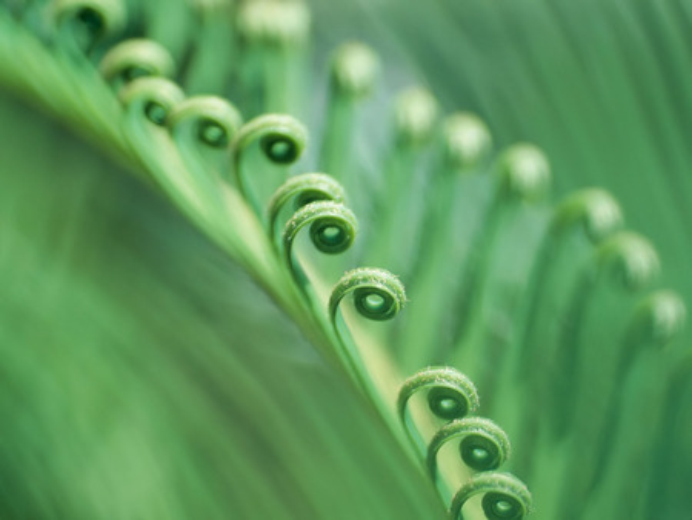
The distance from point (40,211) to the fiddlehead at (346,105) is 0.055 m.
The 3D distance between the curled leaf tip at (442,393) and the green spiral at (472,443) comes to 0.007 m.
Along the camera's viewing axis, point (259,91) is 0.278 m out.
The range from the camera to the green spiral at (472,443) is 0.192 m.
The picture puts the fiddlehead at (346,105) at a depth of 0.277 m.
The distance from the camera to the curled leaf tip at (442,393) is 0.191 m.
